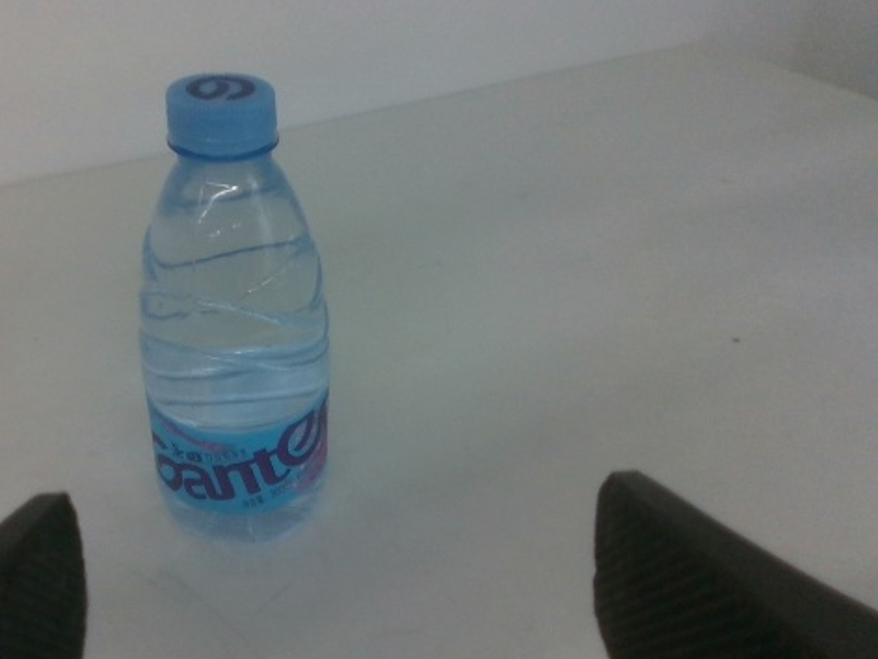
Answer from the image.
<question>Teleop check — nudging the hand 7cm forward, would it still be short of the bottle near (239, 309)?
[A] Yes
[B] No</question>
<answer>A</answer>
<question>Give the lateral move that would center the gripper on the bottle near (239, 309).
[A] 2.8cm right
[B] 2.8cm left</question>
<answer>B</answer>
